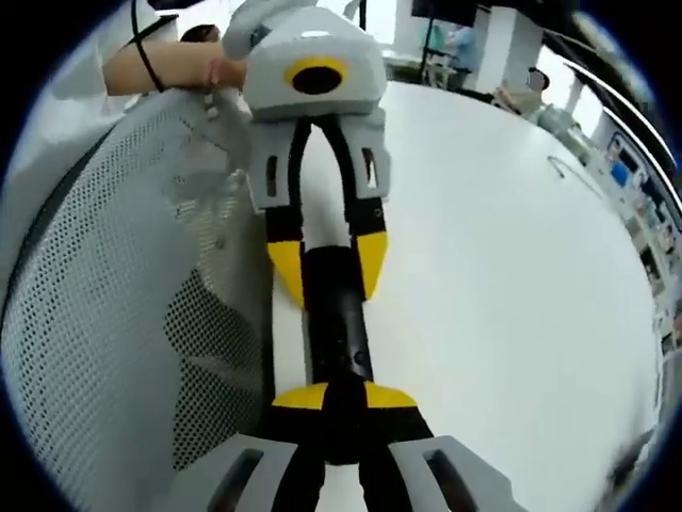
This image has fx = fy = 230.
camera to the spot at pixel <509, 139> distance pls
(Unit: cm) 36.5
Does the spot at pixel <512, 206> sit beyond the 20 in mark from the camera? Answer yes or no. No
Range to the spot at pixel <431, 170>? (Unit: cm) 25.5
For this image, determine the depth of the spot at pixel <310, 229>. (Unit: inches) 7.9
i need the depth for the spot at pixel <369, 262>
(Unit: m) 0.142
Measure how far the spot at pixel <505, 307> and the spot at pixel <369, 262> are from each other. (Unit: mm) 138
